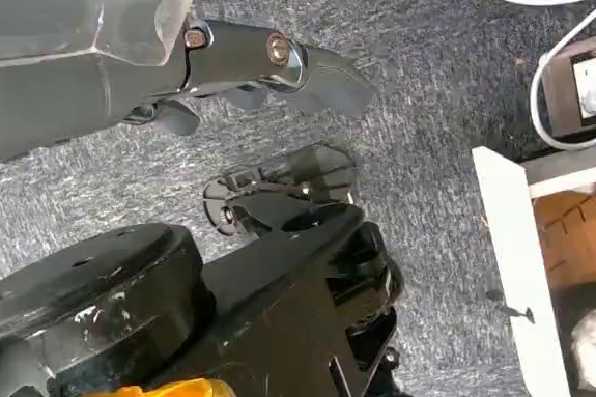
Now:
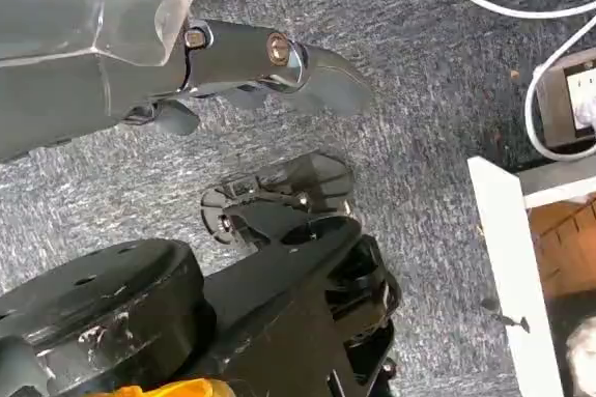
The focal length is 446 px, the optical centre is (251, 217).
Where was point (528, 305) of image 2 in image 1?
[533, 294]
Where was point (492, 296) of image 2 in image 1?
[497, 288]
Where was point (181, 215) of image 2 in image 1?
[184, 207]
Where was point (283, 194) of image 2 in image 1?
[285, 185]
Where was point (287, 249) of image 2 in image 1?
[288, 235]
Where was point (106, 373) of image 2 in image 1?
[102, 354]
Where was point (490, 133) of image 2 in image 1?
[495, 122]
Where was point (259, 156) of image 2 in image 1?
[262, 147]
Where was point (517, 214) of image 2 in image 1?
[522, 203]
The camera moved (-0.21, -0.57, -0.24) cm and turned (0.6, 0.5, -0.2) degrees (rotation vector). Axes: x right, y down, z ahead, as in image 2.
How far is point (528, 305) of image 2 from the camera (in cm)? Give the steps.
In image 1: (533, 294)
Lens distortion: small
Without the rotation = (533, 294) rotated by (-0.6, -0.5, 0.2) degrees = (528, 299)
Shift in y = 299 - 305 = -6 px, too small to triangulate
Depth by eye ≈ 55.6 cm
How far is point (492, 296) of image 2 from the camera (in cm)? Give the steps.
In image 1: (497, 288)
Lens distortion: small
Without the rotation = (497, 288) rotated by (-0.6, -0.5, 0.2) degrees = (492, 293)
Shift in y = 293 - 296 = -3 px, too small to triangulate
Depth by eye ≈ 69.0 cm
